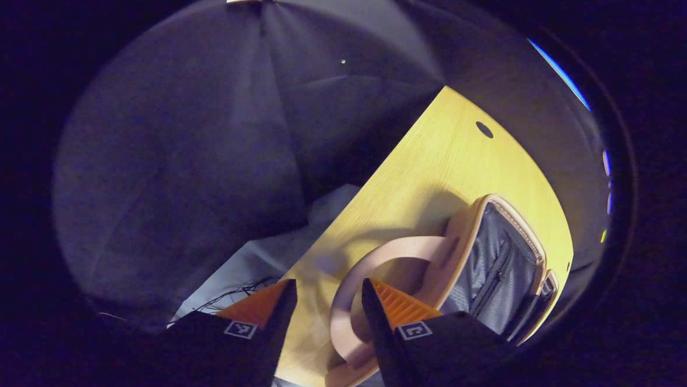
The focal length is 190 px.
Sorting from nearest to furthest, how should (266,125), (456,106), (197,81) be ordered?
(197,81) < (266,125) < (456,106)

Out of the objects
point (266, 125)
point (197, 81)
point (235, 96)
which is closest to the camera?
point (197, 81)

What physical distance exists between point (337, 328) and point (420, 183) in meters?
0.197

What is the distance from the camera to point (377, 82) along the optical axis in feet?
1.213

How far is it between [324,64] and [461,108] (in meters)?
0.333

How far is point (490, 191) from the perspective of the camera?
9.43 inches

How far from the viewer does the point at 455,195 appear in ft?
0.719

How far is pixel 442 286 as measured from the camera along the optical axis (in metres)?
0.110

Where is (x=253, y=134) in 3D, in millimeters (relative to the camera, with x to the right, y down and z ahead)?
(-138, -104, 253)

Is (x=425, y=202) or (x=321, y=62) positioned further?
(x=321, y=62)

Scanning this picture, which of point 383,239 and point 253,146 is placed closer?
point 383,239

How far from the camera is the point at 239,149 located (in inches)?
9.86

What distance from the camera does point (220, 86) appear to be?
0.174 m

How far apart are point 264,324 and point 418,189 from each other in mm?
212

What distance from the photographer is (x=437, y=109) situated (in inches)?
12.29

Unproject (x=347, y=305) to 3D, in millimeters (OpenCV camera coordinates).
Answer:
(4, 94, 117)

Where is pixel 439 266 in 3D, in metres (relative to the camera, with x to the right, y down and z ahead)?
(0.085, 0.071, 0.137)

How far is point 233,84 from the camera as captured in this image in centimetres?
18.6

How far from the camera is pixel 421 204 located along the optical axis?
205 millimetres

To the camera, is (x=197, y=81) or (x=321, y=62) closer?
(x=197, y=81)

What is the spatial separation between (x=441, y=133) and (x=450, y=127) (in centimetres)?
4.4

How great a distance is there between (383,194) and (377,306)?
13.6 centimetres

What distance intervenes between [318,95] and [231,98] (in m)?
0.182
